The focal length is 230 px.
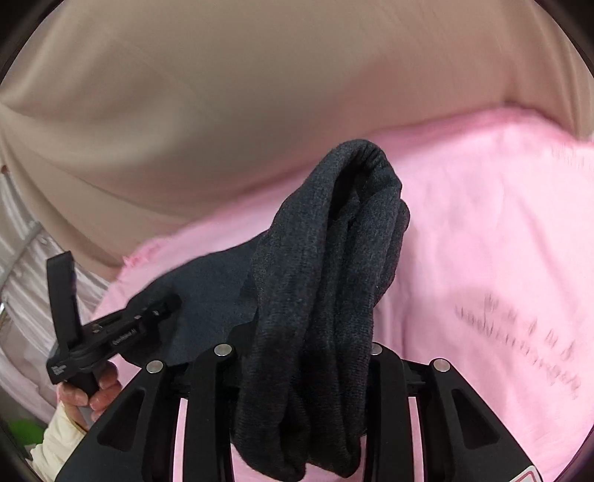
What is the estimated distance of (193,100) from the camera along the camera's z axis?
0.17 metres

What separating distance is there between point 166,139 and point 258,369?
0.27 m

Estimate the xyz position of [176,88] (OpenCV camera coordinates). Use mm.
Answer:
(-115, -154, 160)

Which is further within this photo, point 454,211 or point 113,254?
point 113,254

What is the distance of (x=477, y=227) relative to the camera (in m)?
0.16

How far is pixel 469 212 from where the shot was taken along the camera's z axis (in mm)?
169

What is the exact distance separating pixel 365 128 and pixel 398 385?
23.5 centimetres

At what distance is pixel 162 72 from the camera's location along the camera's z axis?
0.14 meters

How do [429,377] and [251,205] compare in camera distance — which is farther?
[251,205]

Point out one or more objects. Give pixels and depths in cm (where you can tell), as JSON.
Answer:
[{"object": "pink sheet", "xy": [501, 241]}, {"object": "pants", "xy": [334, 260], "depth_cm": 9.5}]

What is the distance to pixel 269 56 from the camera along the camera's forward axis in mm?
140

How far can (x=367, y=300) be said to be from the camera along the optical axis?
86 mm

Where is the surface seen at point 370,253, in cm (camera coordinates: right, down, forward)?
(3.1, 0.2, 9.5)

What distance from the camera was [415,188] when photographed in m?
0.22

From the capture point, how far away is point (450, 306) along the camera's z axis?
137 mm

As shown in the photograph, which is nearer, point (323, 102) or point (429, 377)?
point (429, 377)

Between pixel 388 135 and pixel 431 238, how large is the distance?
12.9 centimetres

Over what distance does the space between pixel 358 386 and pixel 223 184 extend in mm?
308
